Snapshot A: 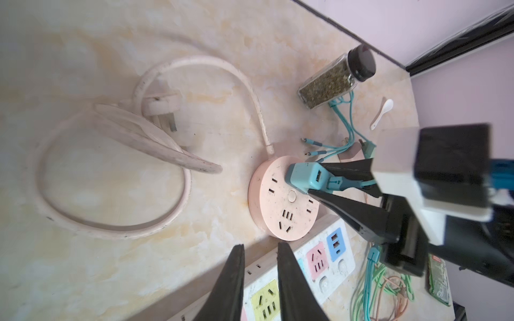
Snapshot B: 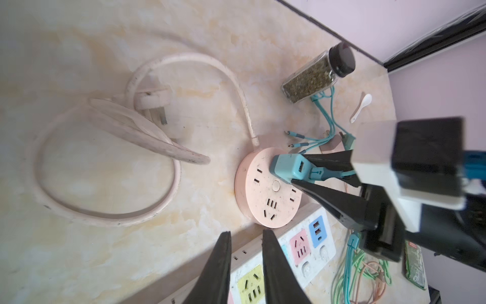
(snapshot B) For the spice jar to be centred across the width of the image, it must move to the left.
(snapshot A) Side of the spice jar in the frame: right.
